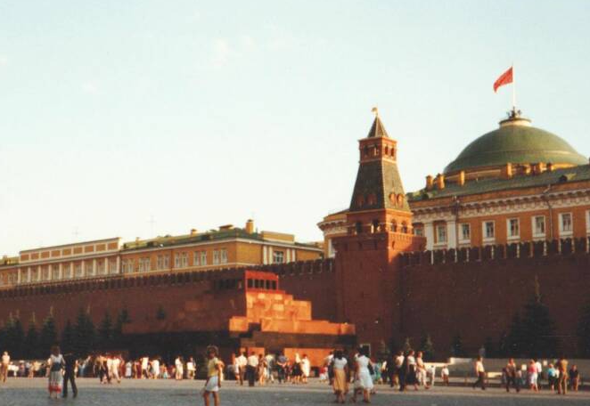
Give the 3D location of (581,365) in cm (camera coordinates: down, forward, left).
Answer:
(593, 3599, -1043)

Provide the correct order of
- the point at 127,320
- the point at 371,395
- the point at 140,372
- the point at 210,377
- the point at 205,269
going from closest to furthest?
the point at 210,377
the point at 371,395
the point at 140,372
the point at 127,320
the point at 205,269

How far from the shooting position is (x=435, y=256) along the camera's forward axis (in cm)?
4463

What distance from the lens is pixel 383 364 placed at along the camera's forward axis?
37.0 m

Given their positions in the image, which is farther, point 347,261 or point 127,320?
point 127,320

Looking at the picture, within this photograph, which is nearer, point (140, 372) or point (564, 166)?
point (140, 372)

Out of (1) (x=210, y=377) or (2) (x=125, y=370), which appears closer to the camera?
(1) (x=210, y=377)

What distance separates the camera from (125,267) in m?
75.9

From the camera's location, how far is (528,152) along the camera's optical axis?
207 feet

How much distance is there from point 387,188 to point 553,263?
9.06 metres

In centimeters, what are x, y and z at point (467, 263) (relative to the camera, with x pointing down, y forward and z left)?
(271, 4342, -763)

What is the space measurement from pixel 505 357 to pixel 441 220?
20.1m

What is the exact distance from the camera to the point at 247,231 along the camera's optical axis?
7269 centimetres

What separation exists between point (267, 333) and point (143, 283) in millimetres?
19328

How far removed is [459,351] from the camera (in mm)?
41852

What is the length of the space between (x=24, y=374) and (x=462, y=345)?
20887mm

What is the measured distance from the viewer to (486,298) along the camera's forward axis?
42.4m

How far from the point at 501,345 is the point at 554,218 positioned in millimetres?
16242

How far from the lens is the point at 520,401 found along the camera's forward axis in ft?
67.2

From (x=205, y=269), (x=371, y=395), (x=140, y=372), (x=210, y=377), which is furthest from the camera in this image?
(x=205, y=269)

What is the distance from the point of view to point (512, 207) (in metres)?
55.9

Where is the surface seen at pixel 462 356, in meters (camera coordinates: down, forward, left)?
(6.53, 41.61, -7.12)

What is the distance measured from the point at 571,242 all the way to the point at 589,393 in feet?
53.4
